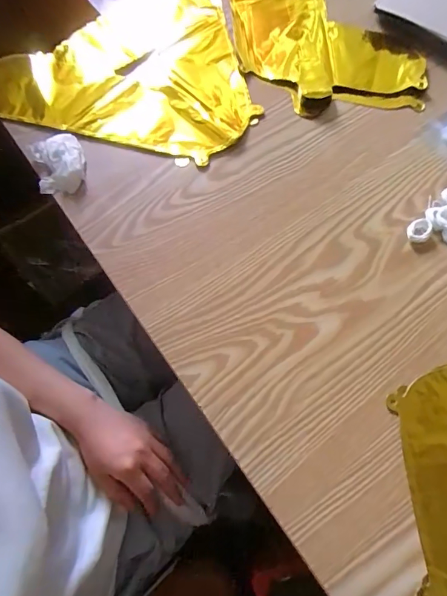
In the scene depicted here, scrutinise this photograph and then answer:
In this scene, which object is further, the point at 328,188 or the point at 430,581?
the point at 328,188

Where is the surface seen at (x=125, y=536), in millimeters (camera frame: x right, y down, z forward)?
(-112, 272, 473)

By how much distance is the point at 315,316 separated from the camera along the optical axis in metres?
0.433

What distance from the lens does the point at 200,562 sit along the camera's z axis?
2.092 ft

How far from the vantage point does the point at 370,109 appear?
1.796 feet

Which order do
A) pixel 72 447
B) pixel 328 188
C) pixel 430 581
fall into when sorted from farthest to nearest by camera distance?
pixel 328 188, pixel 72 447, pixel 430 581

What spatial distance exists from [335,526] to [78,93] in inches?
23.54

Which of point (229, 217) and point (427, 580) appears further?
point (229, 217)

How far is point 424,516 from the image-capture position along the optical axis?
358mm

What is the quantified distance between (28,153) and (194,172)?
20.4 cm

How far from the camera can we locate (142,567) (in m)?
0.479

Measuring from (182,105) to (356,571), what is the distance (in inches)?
21.29

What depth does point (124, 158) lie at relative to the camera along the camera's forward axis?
525mm

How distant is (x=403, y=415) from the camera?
0.391 m

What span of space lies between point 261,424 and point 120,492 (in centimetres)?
18.3

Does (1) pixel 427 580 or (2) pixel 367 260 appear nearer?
(1) pixel 427 580

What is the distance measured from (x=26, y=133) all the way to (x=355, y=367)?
0.500m

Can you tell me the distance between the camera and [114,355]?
58.5 centimetres

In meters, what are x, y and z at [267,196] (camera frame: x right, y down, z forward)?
(0.053, -0.121, 0.496)

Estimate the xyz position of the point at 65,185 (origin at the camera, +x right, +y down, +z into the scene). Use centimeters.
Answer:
(-19.0, -13.5, 49.9)

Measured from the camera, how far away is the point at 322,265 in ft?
1.491

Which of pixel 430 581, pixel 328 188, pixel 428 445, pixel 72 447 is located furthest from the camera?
pixel 328 188

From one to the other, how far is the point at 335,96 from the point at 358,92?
0.109 feet
